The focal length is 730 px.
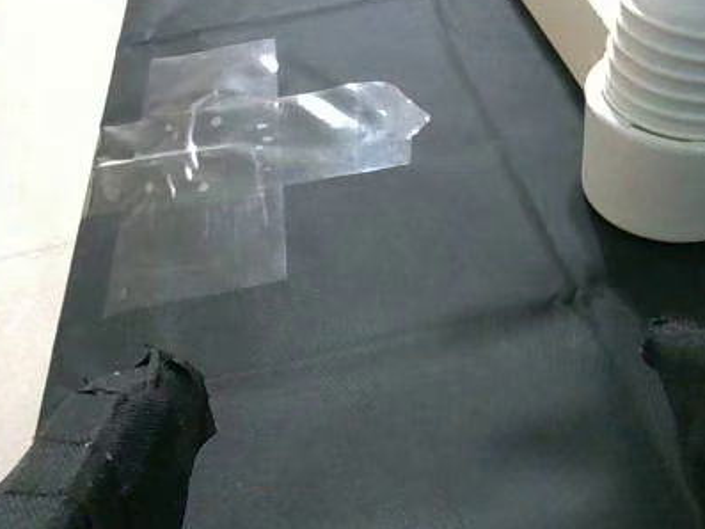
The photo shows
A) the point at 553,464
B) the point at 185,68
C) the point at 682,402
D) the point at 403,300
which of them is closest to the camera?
the point at 682,402

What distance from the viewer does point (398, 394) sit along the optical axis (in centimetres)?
18.0

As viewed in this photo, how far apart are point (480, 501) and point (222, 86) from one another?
0.206m

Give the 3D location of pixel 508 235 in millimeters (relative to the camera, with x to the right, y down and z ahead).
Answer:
(47, -9, 214)

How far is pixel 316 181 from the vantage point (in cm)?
24.6

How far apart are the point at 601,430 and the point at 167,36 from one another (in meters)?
0.266

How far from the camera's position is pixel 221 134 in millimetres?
274

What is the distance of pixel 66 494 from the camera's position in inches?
2.65

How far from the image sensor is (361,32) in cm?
31.5

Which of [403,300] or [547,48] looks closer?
[403,300]

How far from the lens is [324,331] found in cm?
19.9

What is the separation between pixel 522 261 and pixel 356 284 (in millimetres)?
48

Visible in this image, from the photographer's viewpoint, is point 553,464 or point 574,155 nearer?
point 553,464

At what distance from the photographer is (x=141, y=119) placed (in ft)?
0.948

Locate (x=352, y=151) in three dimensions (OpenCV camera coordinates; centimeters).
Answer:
(0.0, -3.9, 25.5)

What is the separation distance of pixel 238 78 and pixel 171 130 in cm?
3.9

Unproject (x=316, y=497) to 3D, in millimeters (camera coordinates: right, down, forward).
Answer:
(-8, 53, 163)

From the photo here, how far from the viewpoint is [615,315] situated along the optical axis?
0.186m

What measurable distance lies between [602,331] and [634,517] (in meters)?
0.050

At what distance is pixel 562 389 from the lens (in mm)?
173

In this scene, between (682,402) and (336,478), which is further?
(336,478)

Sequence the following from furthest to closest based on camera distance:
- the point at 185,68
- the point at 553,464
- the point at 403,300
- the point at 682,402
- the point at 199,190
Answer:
the point at 185,68 → the point at 199,190 → the point at 403,300 → the point at 553,464 → the point at 682,402

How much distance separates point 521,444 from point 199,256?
0.116 m
